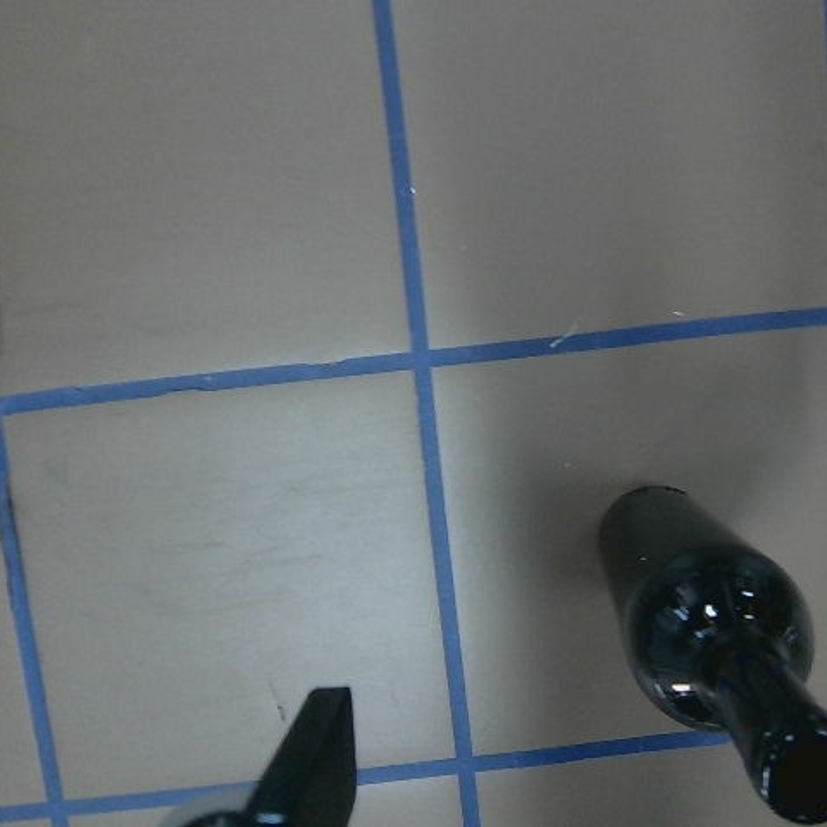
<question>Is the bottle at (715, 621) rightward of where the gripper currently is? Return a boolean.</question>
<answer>True</answer>
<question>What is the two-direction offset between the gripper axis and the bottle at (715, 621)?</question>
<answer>Shift 5.4cm right and 3.0cm down.</answer>
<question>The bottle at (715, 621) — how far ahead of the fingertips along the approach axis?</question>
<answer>Around 12.4cm to go.</answer>
